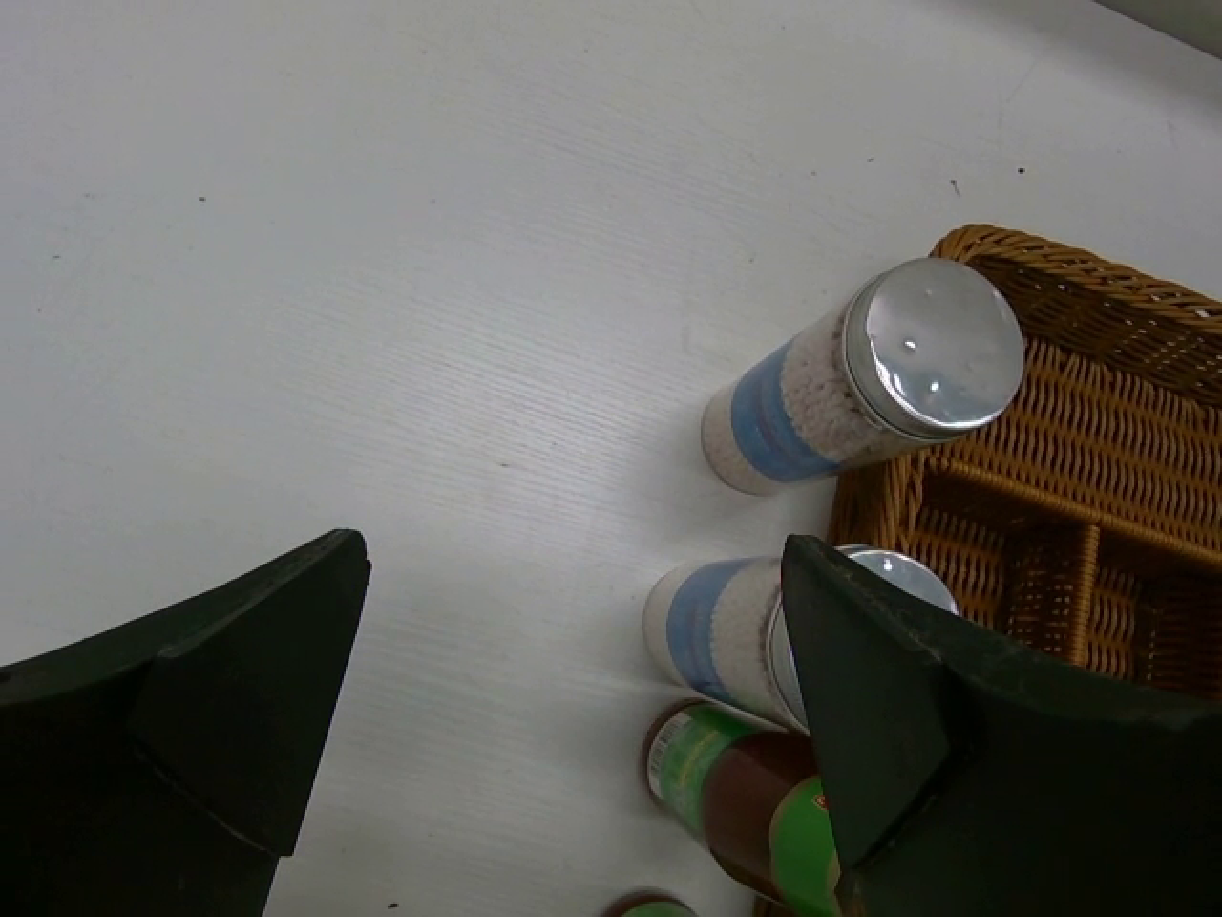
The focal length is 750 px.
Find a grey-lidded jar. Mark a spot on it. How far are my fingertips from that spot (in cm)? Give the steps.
Where the fingertips would meet: at (569, 550), depth ≈ 14.9 cm
Grey-lidded jar: at (905, 371), depth ≈ 22.8 cm
Forward = object depth - fingertip depth = 22.8 - 14.9 = 7.9 cm
Right of the fingertips ≈ 10.0 cm
Down from the fingertips ≈ -4.5 cm
Distance = √(forward² + right² + down²) = √(7.9² + 10.0² + (-4.5)²) = 13.5 cm
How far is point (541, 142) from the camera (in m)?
0.378
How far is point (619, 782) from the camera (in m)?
0.334
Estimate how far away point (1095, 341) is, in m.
0.405
